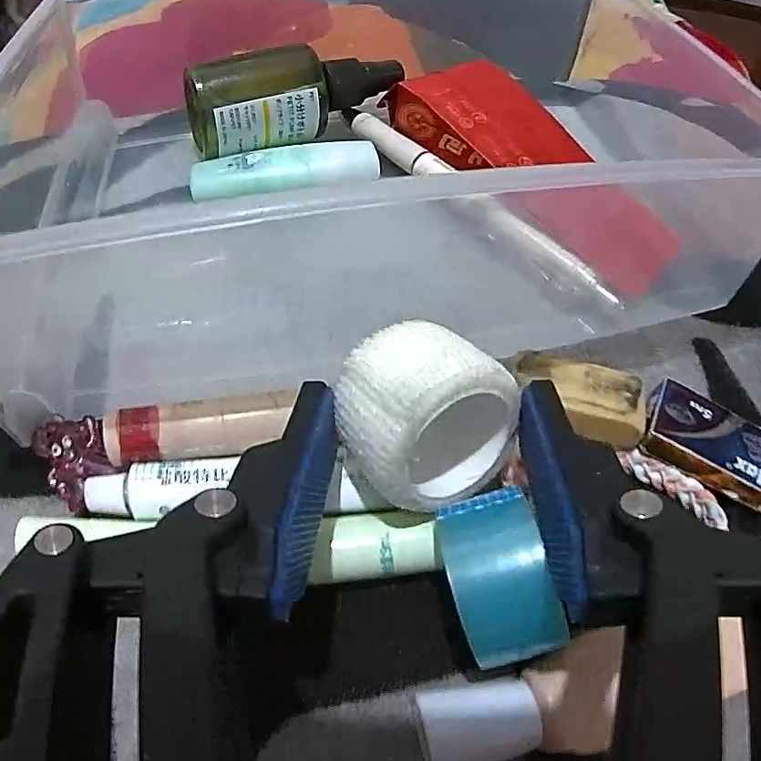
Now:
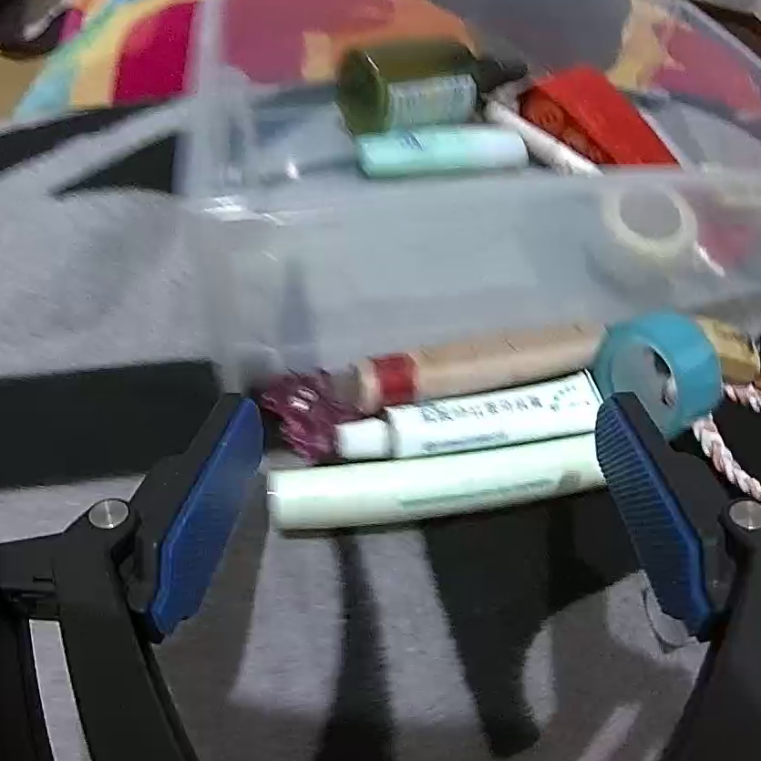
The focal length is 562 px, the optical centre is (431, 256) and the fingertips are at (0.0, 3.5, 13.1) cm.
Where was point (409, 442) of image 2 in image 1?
[142, 502]
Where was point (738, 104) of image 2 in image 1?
[682, 91]
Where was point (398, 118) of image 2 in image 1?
[229, 139]
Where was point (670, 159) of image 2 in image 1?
[581, 158]
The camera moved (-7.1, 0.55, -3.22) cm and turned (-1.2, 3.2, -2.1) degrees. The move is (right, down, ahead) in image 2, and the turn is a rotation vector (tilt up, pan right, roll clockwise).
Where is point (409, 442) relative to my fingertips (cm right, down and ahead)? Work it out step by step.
Match in image 1: (142, 502)
Lens distortion: too large to triangulate
Depth ≈ 14.1 cm
Right of the camera = (x - centre x) × depth / focal length = (409 - 431) × 14.1 / 562 = -0.6 cm
Down from the camera = (y - centre y) × depth / focal length = (442 - 256) × 14.1 / 562 = 4.7 cm
From the fingertips = (right, down, depth) - fingertips = (-0.6, 4.7, 14.1) - (0.0, 3.5, 13.1) = (-0.6, 1.2, 1.0) cm
Would closing now pinch that exact spot? maybe
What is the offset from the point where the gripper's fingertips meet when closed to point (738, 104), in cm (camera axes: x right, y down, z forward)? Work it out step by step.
Match in image 1: (682, 91)
Lens distortion: too large to triangulate
Depth ≈ 25.3 cm
Right of the camera ≈ 16.0 cm
Down from the camera ≈ -7.9 cm
From the fingertips = (right, down, depth) - fingertips = (16.0, -7.9, 25.3) - (0.0, 3.5, 13.1) = (16.0, -11.4, 12.2) cm
Would closing now pinch that exact spot? no
